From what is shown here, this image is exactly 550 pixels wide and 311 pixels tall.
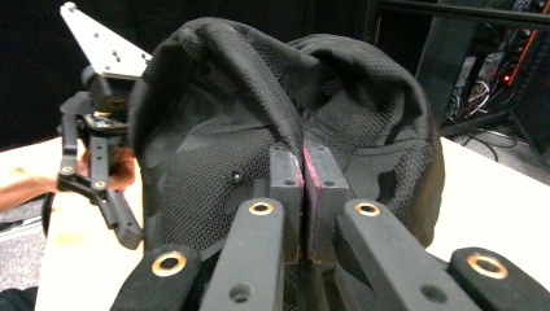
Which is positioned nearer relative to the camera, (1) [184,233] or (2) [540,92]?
(1) [184,233]

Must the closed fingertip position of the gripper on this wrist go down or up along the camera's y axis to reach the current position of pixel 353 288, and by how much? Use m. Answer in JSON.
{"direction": "down", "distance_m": 0.026}

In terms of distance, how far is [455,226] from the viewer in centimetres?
33.6

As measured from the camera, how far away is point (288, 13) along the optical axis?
1.101m

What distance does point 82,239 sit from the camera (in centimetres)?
33.7

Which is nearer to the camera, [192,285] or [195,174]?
[192,285]

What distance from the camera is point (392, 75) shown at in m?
0.134

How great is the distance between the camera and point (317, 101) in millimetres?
163

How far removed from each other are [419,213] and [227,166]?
0.079m

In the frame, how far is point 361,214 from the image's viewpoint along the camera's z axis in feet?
0.228

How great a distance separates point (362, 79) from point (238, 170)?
0.086 m

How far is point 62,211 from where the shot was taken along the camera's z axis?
0.375 metres

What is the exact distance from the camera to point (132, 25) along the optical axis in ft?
2.921

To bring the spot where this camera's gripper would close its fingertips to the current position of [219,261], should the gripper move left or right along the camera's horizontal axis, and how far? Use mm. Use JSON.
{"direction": "left", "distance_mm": 19}

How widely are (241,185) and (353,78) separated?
0.091m

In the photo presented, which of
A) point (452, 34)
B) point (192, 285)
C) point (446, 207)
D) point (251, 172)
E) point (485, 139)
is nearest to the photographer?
point (192, 285)

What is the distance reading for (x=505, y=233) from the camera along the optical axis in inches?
12.76

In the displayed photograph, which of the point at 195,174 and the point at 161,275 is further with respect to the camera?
the point at 195,174

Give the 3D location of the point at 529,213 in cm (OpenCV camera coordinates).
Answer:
(31.8, 7.2, 34.8)

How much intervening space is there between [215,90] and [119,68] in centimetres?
12.2

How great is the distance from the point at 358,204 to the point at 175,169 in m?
0.077

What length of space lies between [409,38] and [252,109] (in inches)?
61.10

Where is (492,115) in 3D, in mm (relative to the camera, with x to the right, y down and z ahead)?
(1239, -224, 1592)

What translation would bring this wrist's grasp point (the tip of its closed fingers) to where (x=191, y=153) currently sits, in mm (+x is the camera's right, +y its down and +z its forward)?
(-44, -7, 9)

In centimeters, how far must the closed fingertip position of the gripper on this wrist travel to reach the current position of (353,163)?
3.8

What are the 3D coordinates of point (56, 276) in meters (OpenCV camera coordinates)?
(-0.231, 0.129, 0.297)

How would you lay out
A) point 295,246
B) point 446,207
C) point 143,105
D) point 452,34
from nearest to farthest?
point 295,246, point 143,105, point 446,207, point 452,34
